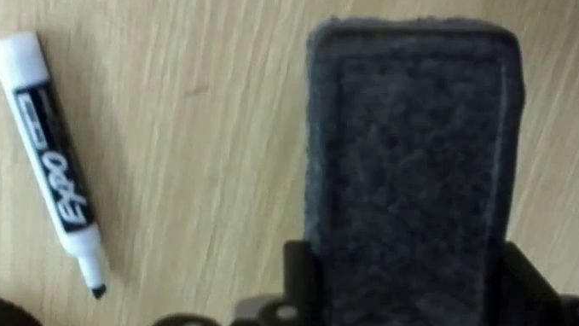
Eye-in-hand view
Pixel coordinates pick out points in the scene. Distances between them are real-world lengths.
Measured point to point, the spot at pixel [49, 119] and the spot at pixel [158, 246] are 3 inches apart.
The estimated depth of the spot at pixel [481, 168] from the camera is 6 inches.
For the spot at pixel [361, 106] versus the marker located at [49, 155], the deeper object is the marker located at [49, 155].
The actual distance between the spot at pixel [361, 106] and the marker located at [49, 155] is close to 6 inches.
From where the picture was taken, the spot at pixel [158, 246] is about 11 inches away.
